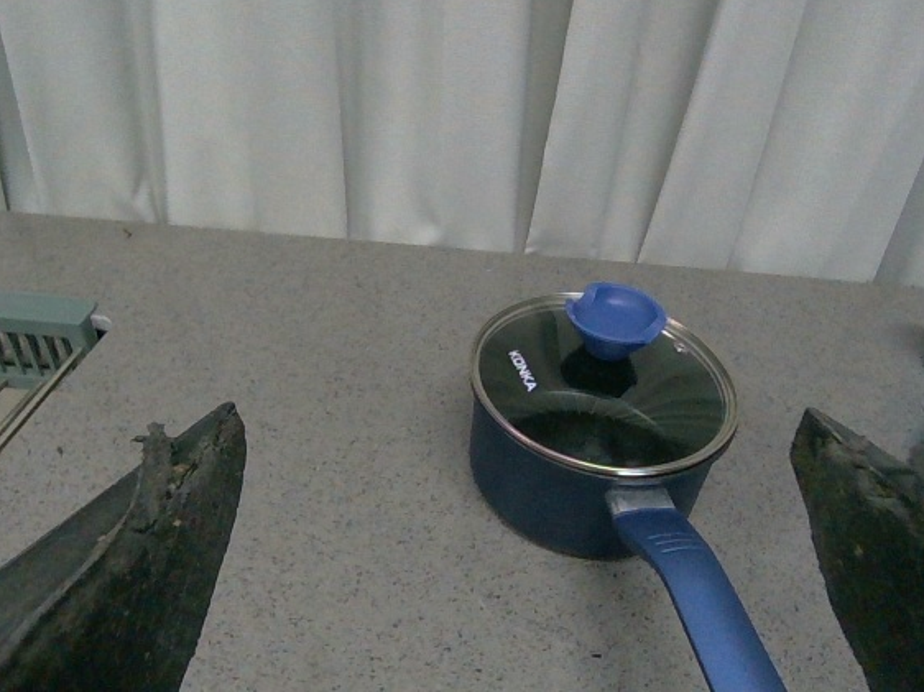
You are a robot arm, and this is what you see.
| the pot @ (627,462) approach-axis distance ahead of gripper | 187 millimeters |
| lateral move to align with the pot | right 84 millimeters |
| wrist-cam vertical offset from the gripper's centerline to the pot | down 184 millimeters |
